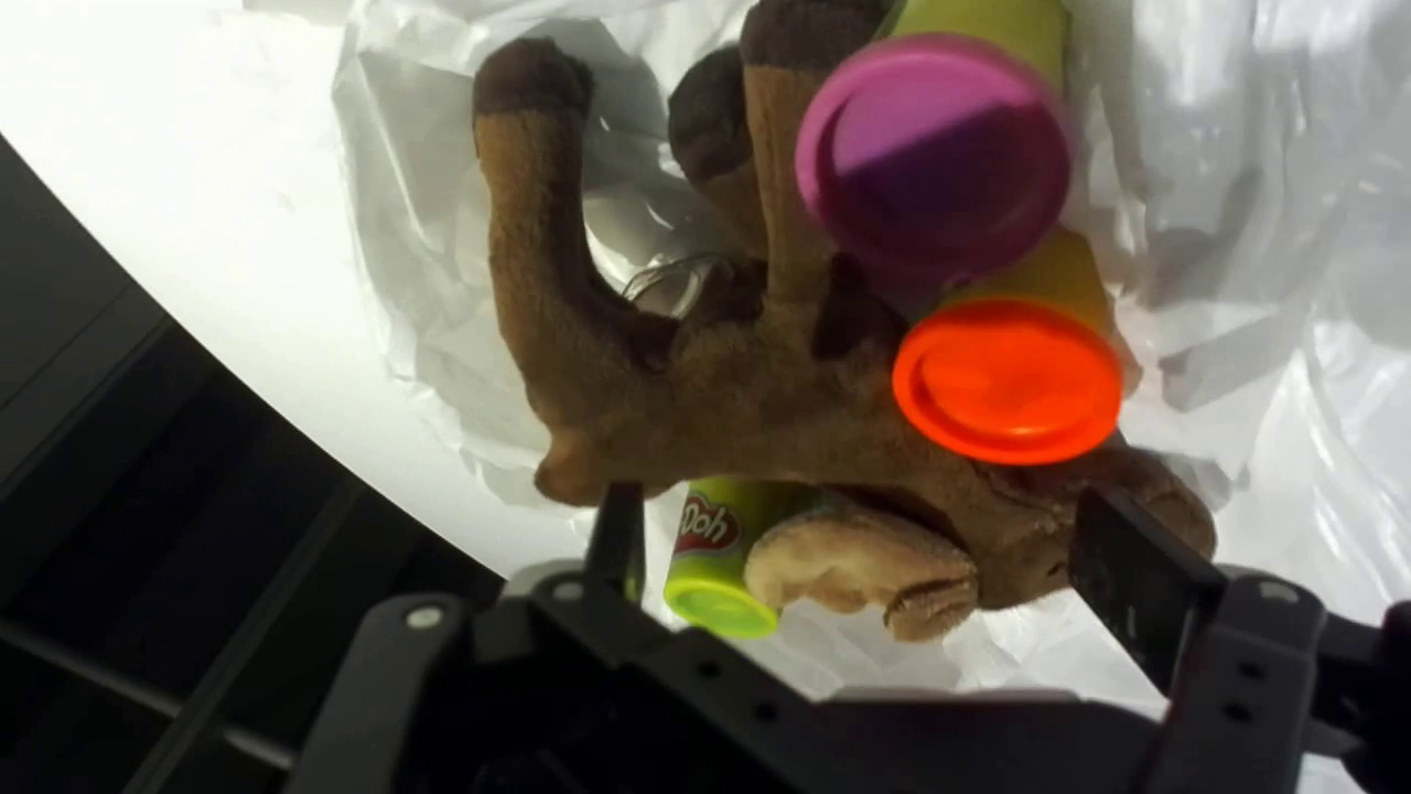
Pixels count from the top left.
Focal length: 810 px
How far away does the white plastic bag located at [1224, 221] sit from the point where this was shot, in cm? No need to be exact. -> Roughly 16 centimeters from the viewpoint.
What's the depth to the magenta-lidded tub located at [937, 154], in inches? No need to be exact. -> 6 inches or so.
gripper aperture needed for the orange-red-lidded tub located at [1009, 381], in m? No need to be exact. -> That'd be about 0.05 meters.
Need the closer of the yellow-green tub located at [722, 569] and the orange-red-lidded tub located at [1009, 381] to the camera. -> Going with the orange-red-lidded tub.
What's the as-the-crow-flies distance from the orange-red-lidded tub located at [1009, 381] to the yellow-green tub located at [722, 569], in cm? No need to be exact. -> The distance is about 10 centimeters.
